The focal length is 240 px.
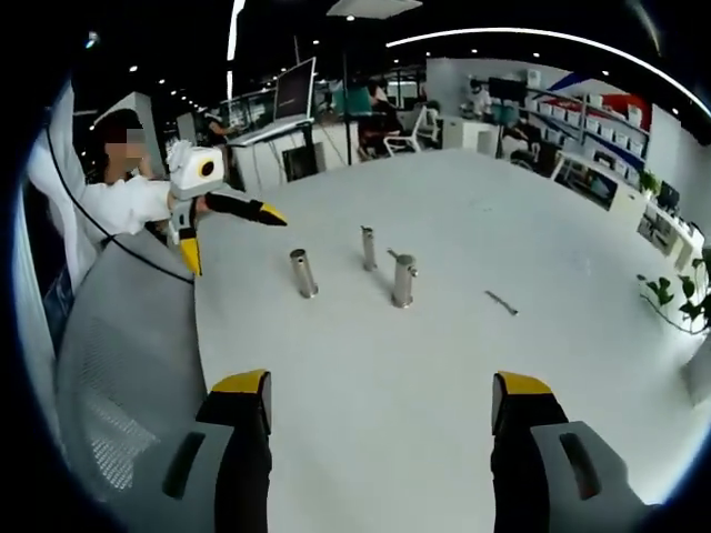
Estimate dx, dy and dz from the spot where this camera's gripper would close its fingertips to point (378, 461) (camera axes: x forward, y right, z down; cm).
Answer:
(2.4, 0.3, 9.9)

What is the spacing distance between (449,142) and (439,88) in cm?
230.5

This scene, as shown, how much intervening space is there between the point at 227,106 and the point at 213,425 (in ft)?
17.22

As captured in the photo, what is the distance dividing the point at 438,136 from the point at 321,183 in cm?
338.3

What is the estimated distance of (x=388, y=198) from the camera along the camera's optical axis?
519 millimetres

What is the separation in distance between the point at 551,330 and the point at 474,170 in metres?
0.66

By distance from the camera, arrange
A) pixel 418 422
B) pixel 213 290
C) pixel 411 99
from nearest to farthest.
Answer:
pixel 418 422 < pixel 213 290 < pixel 411 99

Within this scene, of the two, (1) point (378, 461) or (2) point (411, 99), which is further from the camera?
(2) point (411, 99)

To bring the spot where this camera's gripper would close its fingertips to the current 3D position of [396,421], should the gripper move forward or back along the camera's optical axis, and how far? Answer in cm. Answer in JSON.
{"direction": "forward", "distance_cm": 5.3}

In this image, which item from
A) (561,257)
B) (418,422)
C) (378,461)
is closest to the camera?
(378,461)

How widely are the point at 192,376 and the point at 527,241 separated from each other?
0.60 meters

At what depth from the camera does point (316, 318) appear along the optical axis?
271mm

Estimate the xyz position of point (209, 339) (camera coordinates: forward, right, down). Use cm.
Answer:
(24.3, -20.8, 8.8)

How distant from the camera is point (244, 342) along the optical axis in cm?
24.3

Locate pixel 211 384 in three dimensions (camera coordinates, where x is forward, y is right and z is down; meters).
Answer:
(0.196, -0.178, 0.128)

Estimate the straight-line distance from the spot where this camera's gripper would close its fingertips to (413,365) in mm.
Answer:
109

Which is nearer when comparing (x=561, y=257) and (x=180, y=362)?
(x=180, y=362)

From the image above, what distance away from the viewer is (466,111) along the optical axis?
3.77 meters

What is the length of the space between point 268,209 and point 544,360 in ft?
1.37

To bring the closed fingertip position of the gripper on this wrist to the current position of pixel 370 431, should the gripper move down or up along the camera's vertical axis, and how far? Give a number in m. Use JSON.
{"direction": "down", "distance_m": 0.080}

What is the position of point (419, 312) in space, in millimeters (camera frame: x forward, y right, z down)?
(272, 58, 49)

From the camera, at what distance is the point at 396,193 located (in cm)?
53.8

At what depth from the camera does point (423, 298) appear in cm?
28.9

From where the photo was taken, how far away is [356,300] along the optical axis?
11.45 inches

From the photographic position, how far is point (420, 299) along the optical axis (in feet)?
0.94

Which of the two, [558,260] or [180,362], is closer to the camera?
[180,362]

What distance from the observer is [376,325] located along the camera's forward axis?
26.1 cm
